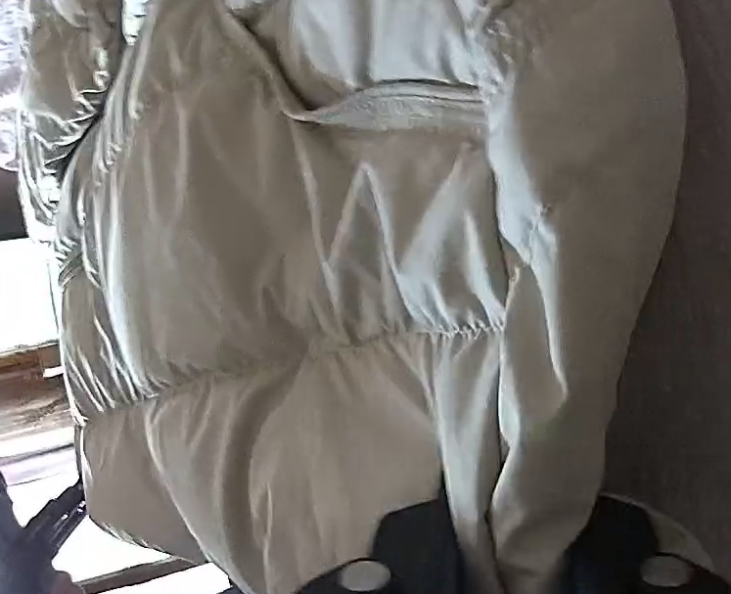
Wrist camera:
What's the depth of the surface at column 718, row 37 in this frame? In cm, please. Leave out the unit.
8.1
What is the direct line distance between the surface at column 35, row 477 and the surface at column 214, row 53? In cm, please. Leave out the unit.
327.0
What depth does the camera see the surface at column 323, row 590 at? In cm, please. Leave out the unit.
7.6
How far is the surface at column 571, row 505 from where the picture was taken? In cm, please. Leave out the unit.
7.8
Tell me the distance from the camera to the surface at column 214, row 53. In cm, please. Leave out the unit.
17.6
what is distance between the surface at column 484, row 5 and the surface at column 571, row 505
In cm, please. Leave out the unit.
7.7
depth from camera for the surface at column 484, row 5
In cm, please. Leave out the unit.
8.4
What's the 3D distance the surface at column 323, row 590 to the surface at column 202, row 247? In cm, please. Leave out the unit.
12.1
